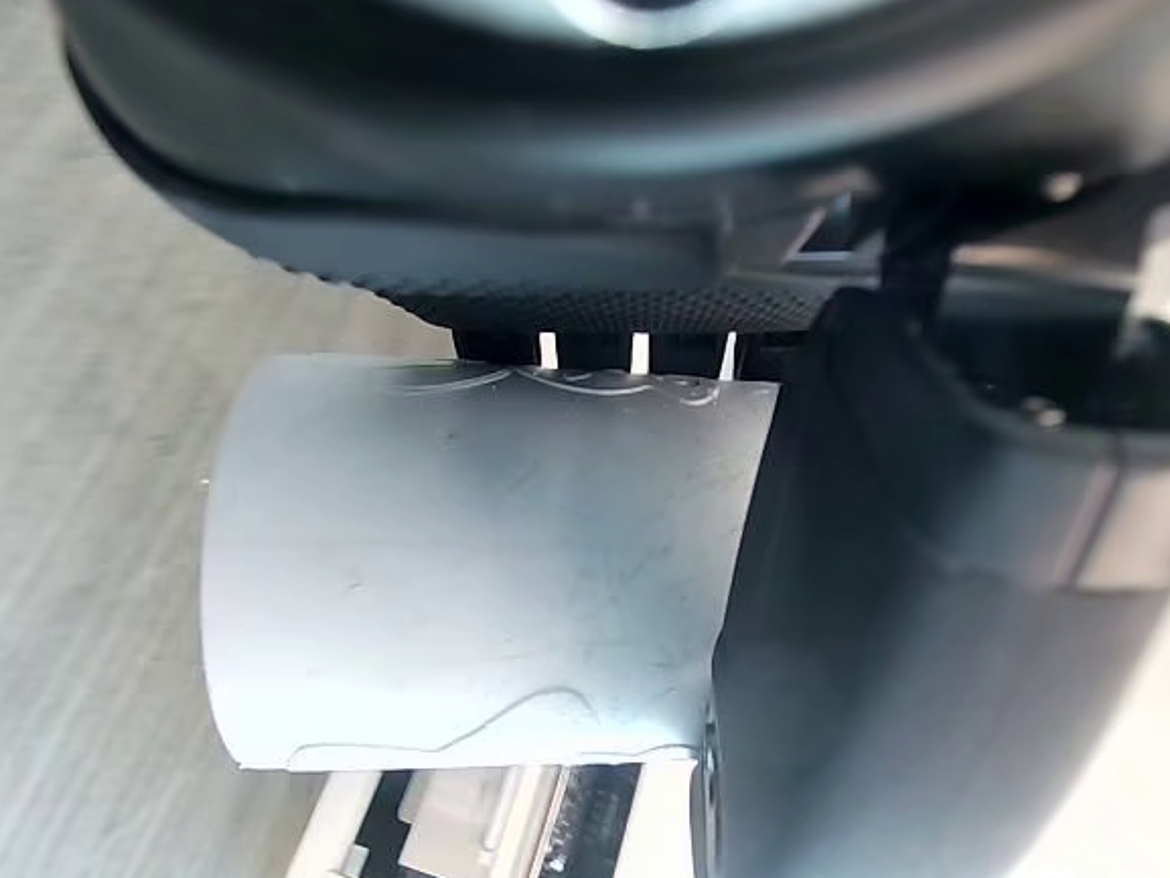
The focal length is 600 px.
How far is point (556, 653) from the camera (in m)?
0.077
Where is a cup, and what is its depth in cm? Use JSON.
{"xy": [479, 587], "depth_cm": 7.8}
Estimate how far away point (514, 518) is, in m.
0.079
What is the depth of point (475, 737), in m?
0.081
